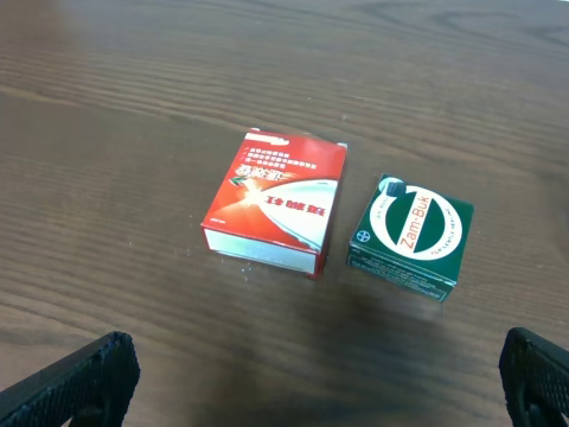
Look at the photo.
1. How far is the spot at pixel (x=333, y=75) from me, looking through this camera? In cm, please.
36.6 centimeters
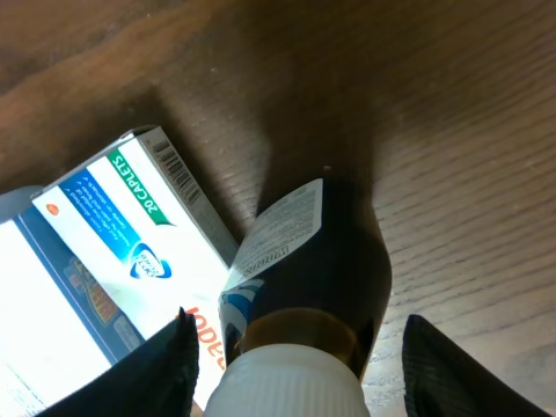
2. How far is the spot at pixel (x=50, y=119) from me, looking through this camera? In cm, please.
15.6 centimeters
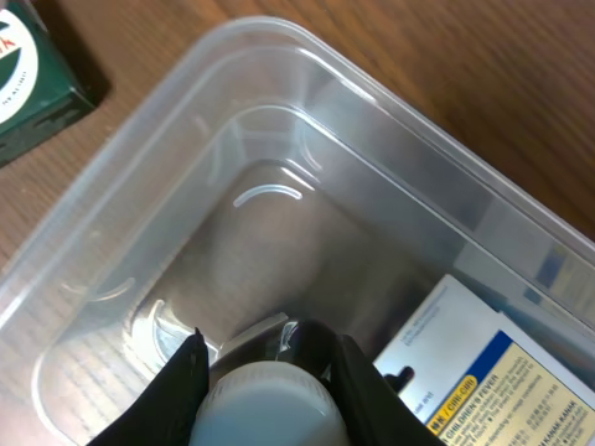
3. How far is the spot at pixel (x=471, y=283) from me, looking through this camera? In cm, please.
18.2 centimeters
